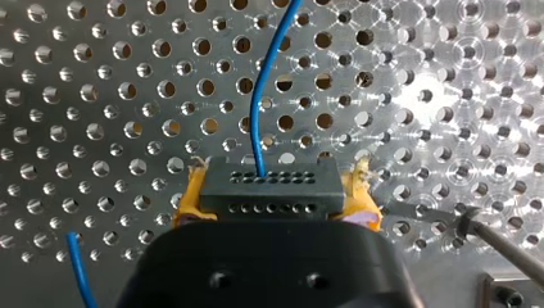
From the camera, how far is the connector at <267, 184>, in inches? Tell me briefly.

Around 4.7 in.

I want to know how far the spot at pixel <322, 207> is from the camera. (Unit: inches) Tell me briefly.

Somewhere near 4.6 in.

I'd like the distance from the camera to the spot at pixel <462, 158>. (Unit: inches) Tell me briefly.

7.9 in.

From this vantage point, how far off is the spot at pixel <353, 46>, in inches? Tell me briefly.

Maybe 7.5 in.

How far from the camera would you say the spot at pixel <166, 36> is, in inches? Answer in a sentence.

It's 7.6 in away.

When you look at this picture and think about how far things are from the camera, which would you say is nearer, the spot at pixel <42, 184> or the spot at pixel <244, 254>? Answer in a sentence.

It's the spot at pixel <244, 254>.

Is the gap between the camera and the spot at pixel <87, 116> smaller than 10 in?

Yes

